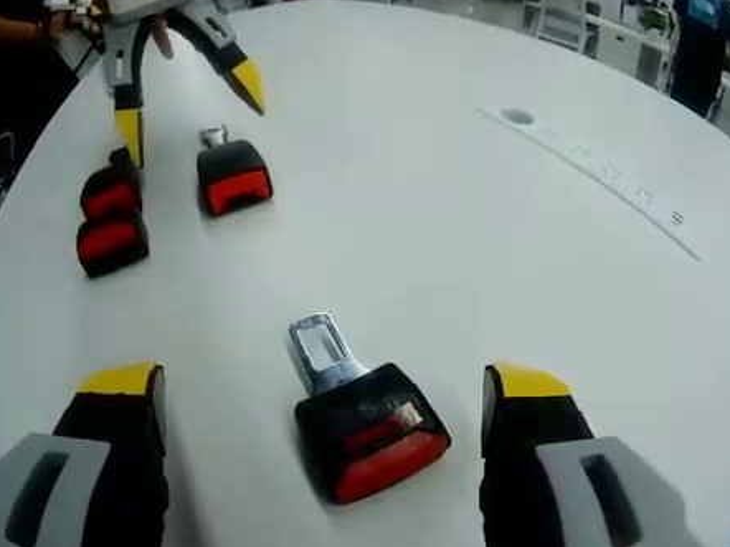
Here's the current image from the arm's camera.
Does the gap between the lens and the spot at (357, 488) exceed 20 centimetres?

No.

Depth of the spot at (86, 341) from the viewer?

15 centimetres.

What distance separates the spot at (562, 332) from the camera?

17 centimetres.

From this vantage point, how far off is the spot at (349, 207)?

24 centimetres.

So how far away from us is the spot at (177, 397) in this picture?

14 centimetres.

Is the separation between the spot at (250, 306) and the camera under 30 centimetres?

Yes.

